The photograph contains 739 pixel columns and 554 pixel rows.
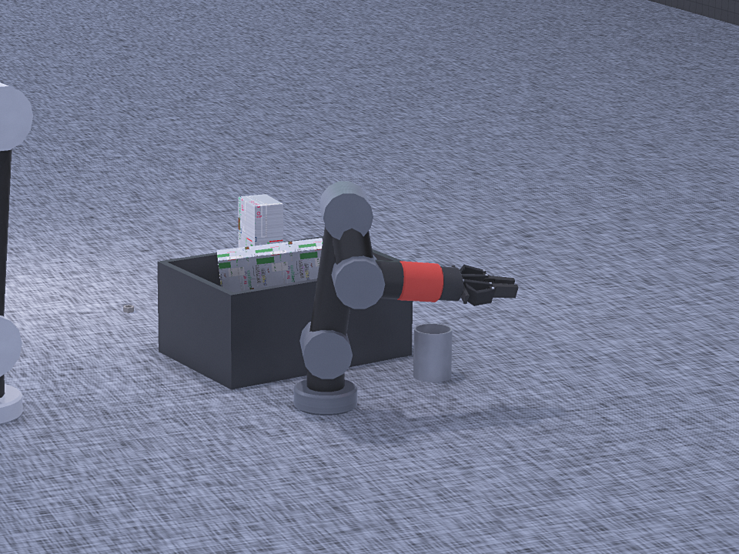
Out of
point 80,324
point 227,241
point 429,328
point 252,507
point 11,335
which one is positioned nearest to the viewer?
point 252,507

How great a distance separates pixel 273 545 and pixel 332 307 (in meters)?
0.626

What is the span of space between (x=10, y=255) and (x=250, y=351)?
1.025 meters

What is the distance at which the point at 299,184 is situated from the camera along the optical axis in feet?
17.803

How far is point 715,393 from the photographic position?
392.0cm

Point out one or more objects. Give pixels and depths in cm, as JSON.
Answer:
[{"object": "box", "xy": [269, 265], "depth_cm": 401.3}]

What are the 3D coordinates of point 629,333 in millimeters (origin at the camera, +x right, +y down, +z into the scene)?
(489, 106, 4261)

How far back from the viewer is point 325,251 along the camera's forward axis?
3740 millimetres

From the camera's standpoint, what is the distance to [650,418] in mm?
3788

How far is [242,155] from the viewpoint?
5726mm

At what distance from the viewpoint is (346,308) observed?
3762mm

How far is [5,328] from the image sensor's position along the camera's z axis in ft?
12.099

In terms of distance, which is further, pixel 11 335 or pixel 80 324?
pixel 80 324

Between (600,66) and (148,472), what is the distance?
149.80 inches

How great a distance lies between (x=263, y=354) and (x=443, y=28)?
3931 mm

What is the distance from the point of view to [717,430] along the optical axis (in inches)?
146.94

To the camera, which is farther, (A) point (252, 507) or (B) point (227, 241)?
(B) point (227, 241)

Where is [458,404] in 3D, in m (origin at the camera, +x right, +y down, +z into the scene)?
(0.151, 0.216, 3.846)
